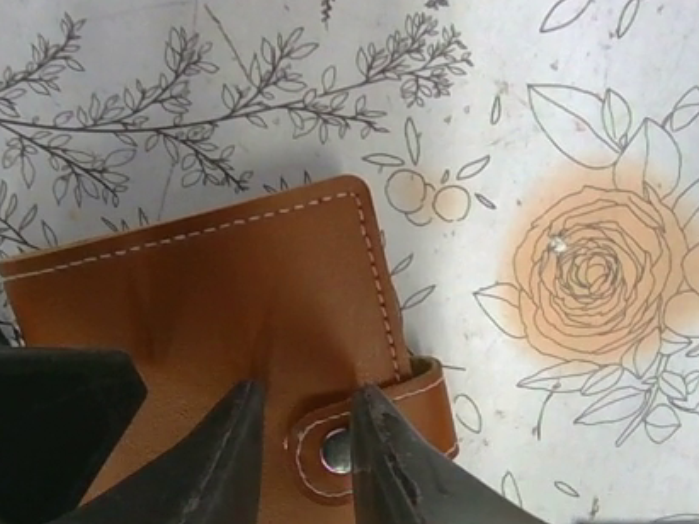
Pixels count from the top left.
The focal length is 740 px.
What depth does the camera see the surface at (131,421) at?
Close to 138 millimeters.

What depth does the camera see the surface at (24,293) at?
Close to 142 millimeters.

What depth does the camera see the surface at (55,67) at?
Close to 151 millimeters.

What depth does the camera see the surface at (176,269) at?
Close to 143 millimeters.

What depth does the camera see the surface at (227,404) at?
Close to 129 millimeters.

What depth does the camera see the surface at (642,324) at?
Close to 174 millimeters.

